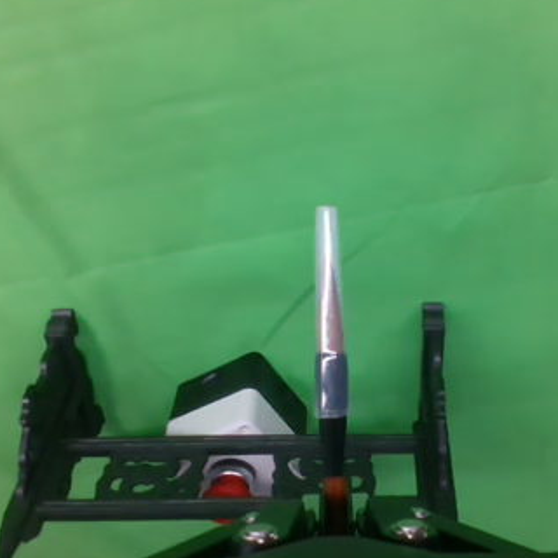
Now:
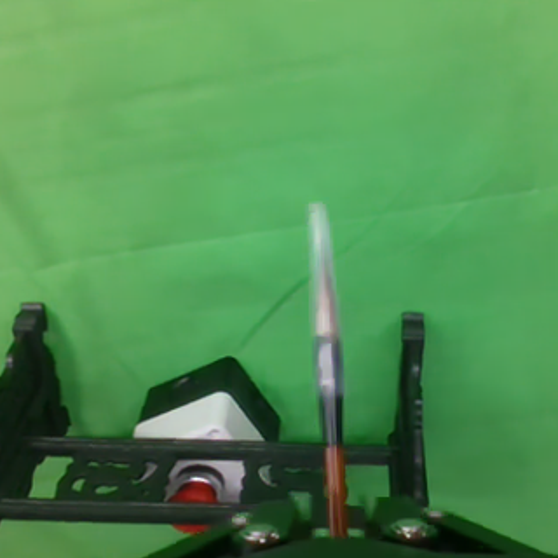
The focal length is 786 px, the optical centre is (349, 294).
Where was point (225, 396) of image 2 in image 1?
[253, 392]
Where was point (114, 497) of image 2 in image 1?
[151, 495]
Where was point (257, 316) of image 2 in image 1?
[279, 313]
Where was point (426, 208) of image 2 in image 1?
[441, 202]
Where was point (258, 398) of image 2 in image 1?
[286, 391]
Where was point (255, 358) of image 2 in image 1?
[280, 352]
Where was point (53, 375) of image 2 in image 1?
[85, 377]
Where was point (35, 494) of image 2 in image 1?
[75, 495]
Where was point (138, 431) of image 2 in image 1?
[170, 428]
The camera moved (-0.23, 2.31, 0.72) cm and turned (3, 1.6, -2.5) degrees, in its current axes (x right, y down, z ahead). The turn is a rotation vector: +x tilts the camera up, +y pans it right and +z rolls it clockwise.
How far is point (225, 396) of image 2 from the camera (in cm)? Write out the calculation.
Same point in image 1: (253, 392)
Lens distortion: small
With the camera's turn undone = (253, 392) rotated by (-3, -1.6, 2.5) degrees = (225, 430)
Parallax in y = 430 - 396 = 34 px
Pixels from centre = 430 - 294 = 136 px
Depth = (focal length · move down - pixels from centre · move ahead) / parallax = (786 · 2.31 - 136 · 0.72) / 34 = (1815.66 - 97.92) / 34 = 1717.74 / 34 = 50.5 cm
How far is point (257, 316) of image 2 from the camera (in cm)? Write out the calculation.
Same point in image 1: (279, 313)
Lens distortion: small
With the camera's turn undone = (279, 313) rotated by (-3, -1.6, 2.5) degrees = (255, 351)
Parallax in y = 351 - 316 = 35 px
Pixels from centre = 351 - 294 = 57 px
Depth = (focal length · move down - pixels from centre · move ahead) / parallax = (786 · 2.31 - 57 · 0.72) / 35 = (1815.66 - 41.04) / 35 = 1774.62 / 35 = 50.7 cm
